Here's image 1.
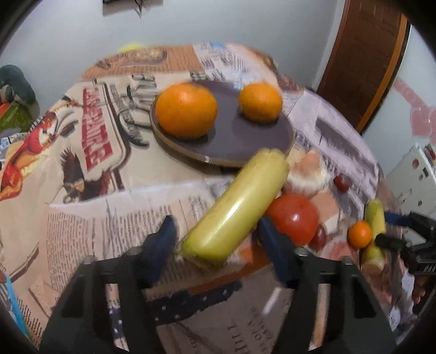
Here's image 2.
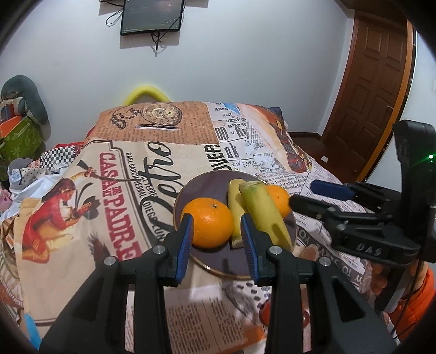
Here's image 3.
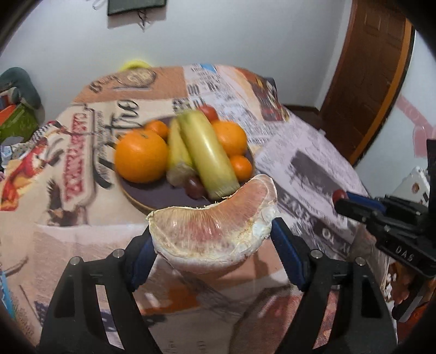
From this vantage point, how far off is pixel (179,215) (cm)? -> 9.8
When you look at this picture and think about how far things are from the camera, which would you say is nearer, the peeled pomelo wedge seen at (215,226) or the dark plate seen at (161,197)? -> peeled pomelo wedge
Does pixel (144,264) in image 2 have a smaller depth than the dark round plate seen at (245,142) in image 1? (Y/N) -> Y.
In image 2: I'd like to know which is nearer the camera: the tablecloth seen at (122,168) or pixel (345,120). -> tablecloth seen at (122,168)
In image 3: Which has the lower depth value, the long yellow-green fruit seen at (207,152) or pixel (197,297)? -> pixel (197,297)
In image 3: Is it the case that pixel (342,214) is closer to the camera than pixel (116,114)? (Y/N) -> Y.
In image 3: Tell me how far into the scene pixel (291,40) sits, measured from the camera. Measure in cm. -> 106.8
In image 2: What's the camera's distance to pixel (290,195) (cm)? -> 31.3
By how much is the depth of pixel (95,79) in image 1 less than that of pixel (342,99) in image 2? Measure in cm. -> 118.3
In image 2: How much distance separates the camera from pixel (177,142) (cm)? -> 40.6
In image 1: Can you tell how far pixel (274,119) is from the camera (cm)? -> 21.9
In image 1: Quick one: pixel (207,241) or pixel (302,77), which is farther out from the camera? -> pixel (302,77)
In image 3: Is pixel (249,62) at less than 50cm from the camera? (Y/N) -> N.
